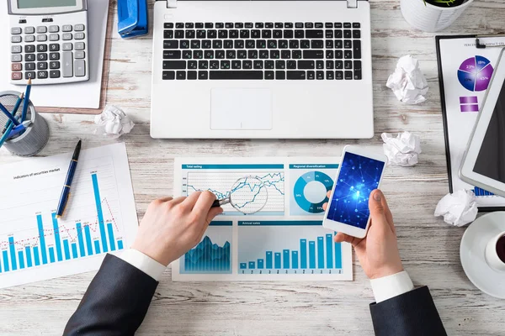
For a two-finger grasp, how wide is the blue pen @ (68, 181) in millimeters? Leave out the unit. 10
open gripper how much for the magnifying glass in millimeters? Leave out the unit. 63
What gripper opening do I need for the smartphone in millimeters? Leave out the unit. 60
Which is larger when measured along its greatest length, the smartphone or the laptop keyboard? laptop keyboard
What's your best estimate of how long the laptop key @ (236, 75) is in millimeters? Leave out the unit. 88
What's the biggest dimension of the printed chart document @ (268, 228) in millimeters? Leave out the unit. 303
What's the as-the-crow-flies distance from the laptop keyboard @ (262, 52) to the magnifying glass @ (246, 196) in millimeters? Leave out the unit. 245
